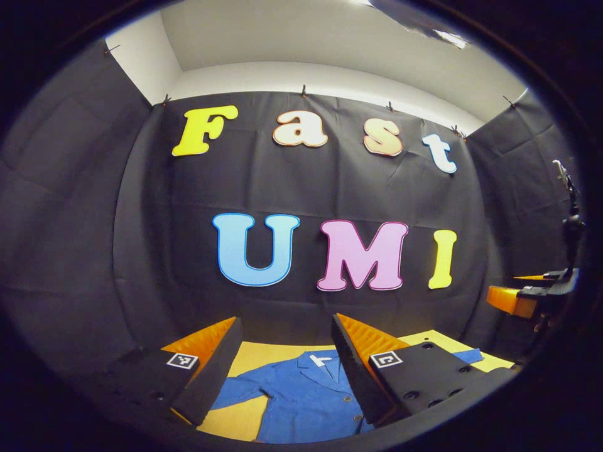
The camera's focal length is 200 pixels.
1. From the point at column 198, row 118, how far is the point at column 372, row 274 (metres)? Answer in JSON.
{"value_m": 1.091}
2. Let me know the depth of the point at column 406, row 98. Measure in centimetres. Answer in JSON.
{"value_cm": 76.9}
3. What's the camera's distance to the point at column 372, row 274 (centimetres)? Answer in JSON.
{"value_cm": 72.2}
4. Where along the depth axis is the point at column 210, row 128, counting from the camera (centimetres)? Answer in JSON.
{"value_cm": 72.9}
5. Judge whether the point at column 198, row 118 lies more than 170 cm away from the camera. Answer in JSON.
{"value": false}
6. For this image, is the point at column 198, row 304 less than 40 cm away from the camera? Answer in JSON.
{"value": false}
